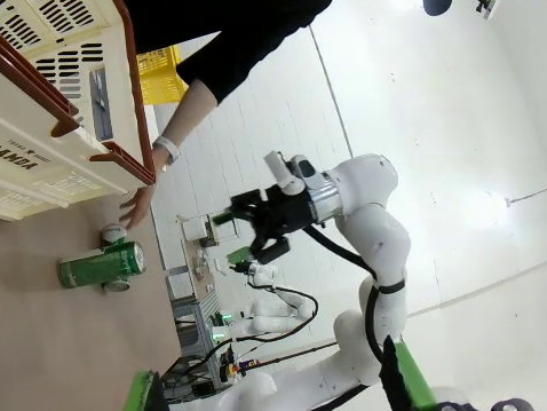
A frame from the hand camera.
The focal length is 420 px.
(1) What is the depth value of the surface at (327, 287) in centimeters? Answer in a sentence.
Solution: The distance from the camera to the surface at (327, 287) is 420cm.
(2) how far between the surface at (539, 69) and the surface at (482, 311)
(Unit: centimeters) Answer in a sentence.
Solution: The direct distance between the surface at (539, 69) and the surface at (482, 311) works out to 278cm.
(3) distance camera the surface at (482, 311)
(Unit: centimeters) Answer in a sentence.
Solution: From the lens, the surface at (482, 311) is about 403cm away.
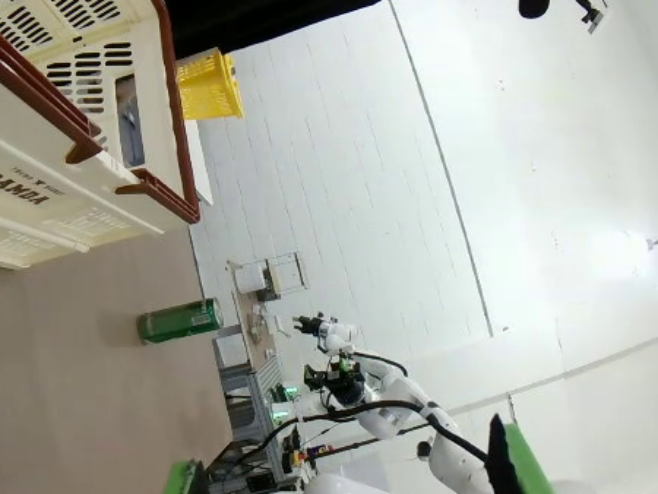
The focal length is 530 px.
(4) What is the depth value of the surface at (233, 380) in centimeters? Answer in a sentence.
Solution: The distance from the camera to the surface at (233, 380) is 263cm.
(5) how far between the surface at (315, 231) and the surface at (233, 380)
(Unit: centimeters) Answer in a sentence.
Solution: The direct distance between the surface at (315, 231) and the surface at (233, 380) works out to 193cm.
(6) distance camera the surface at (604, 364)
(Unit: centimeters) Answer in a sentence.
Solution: From the lens, the surface at (604, 364) is about 396cm away.
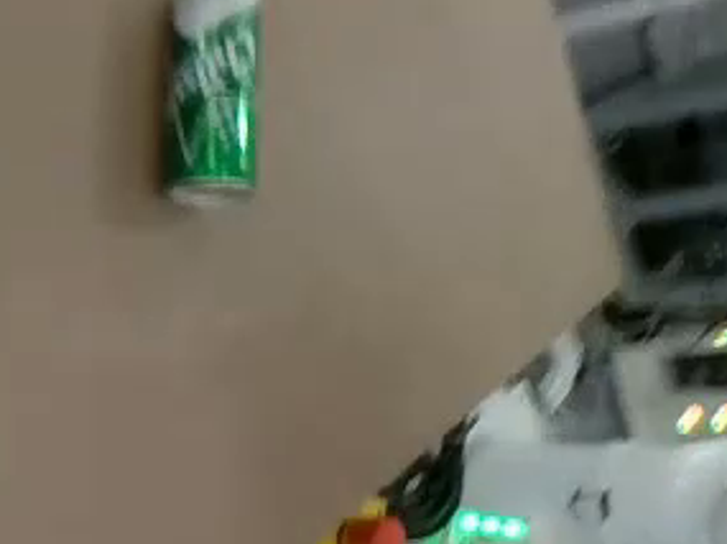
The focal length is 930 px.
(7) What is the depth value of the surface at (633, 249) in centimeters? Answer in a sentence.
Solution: The distance from the camera to the surface at (633, 249) is 263cm.
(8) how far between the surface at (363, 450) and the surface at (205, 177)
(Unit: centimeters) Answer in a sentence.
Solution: The direct distance between the surface at (363, 450) and the surface at (205, 177) works out to 23cm.
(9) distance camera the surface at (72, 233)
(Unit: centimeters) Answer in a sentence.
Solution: From the lens, the surface at (72, 233) is about 48cm away.
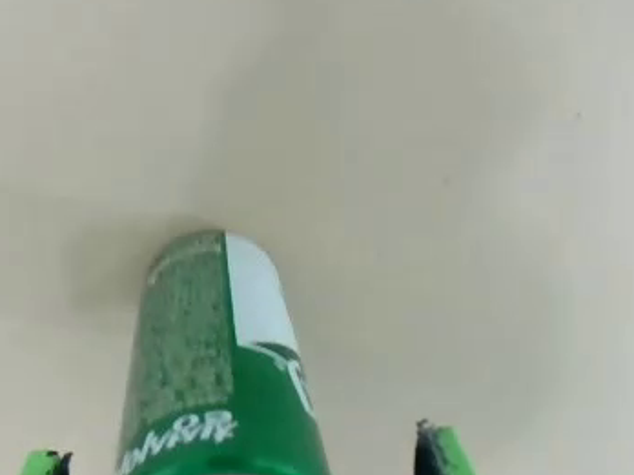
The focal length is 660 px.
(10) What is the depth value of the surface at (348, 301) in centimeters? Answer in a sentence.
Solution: The distance from the camera to the surface at (348, 301) is 26cm.
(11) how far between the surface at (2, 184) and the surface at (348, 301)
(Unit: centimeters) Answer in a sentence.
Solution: The direct distance between the surface at (2, 184) and the surface at (348, 301) works out to 14cm.
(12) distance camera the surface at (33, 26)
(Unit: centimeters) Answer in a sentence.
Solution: From the lens, the surface at (33, 26) is about 20cm away.
